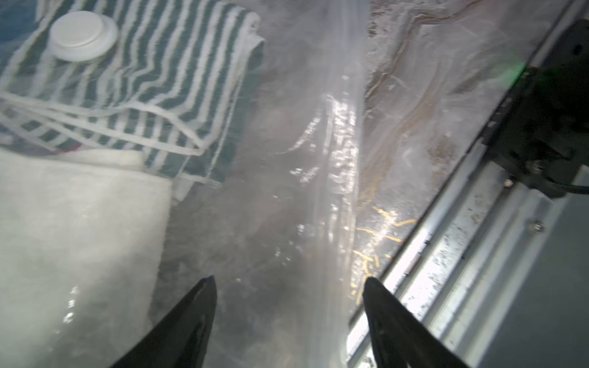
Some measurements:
- Robot, how far forward along the gripper's axis is the vacuum bag located at (287, 143) from your fingertips, in cm? Number only.
= 13.4
- My hand camera: how far up or down to the vacuum bag located at (287, 143) from my aim, in cm?
= 2.2 up
- The gripper needs to line up with the vacuum bag located at (287, 143); what side-to-side move does that take, in cm?
= 0.4 to the left
